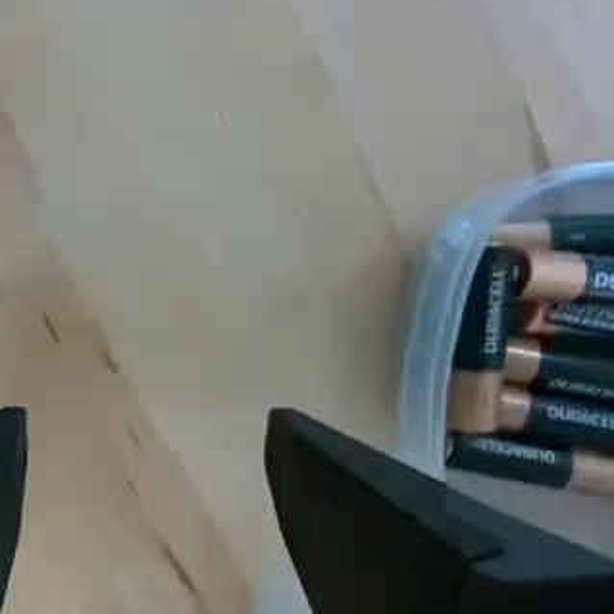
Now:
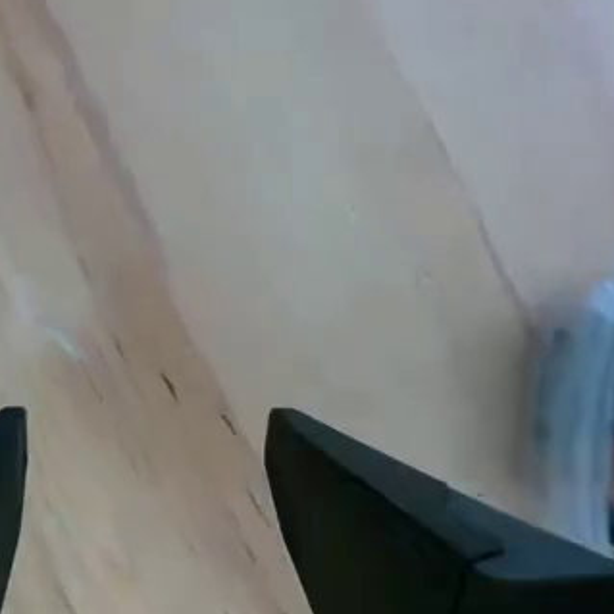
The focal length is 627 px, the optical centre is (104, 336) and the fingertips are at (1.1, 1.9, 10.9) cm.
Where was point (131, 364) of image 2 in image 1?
[10, 306]
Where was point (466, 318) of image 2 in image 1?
[342, 250]
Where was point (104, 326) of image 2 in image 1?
out of view
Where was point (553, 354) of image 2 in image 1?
[423, 286]
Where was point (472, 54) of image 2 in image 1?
out of view
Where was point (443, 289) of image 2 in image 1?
[321, 221]
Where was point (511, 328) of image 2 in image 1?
[386, 260]
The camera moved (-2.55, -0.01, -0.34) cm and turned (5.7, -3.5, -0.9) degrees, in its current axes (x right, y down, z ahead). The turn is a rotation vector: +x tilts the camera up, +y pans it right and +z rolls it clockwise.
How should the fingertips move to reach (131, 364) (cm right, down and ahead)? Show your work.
Same point in image 1: (10, 306)
Lens distortion: small
Corrected for the turn = (10, 306) rotated by (-5.7, 3.5, 0.9) degrees = (49, 367)
Parallax in x = 49 - 131 = -82 px
Pixels from centre = 49 - 104 = -55 px
Depth = (focal length * move right - pixels from centre * move ahead) / parallax = (627 * (-2.55) - (-55) * (-0.34)) / (-82) = (-1598.85 - 18.7) / (-82) = -1617.55 / (-82) = 19.7 cm
Right of the camera = (x - centre x) * depth / focal length = (131 - 104) * 19.7 / 627 = 0.8 cm
Down from the camera = (y - centre y) * depth / focal length = (364 - 336) * 19.7 / 627 = 0.9 cm
Offset = (right, down, depth) - fingertips = (0.8, 0.9, 19.7) - (1.1, 1.9, 10.9) = (-0.3, -1.0, 8.8) cm
Would the fingertips close on that exact spot? no
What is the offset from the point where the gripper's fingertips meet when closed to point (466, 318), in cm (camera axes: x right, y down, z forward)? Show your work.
Same point in image 1: (342, 250)
Lens distortion: small
Corrected for the turn = (342, 250) rotated by (-5.7, 3.5, 0.9) degrees = (386, 316)
Parallax in x = 386 - 466 = -80 px
Pixels from centre = 386 - 104 = 282 px
Depth = (focal length * move right - pixels from centre * move ahead) / parallax = (627 * (-2.55) - 282 * (-0.34)) / (-80) = (-1598.85 - (-95.88)) / (-80) = -1502.97 / (-80) = 18.8 cm
Right of the camera ~ 11.0 cm
Down from the camera ~ -0.6 cm
Offset = (right, down, depth) - fingertips = (11.0, -0.6, 18.8) - (1.1, 1.9, 10.9) = (9.9, -2.5, 7.9) cm
Would the fingertips close on that exact spot? no
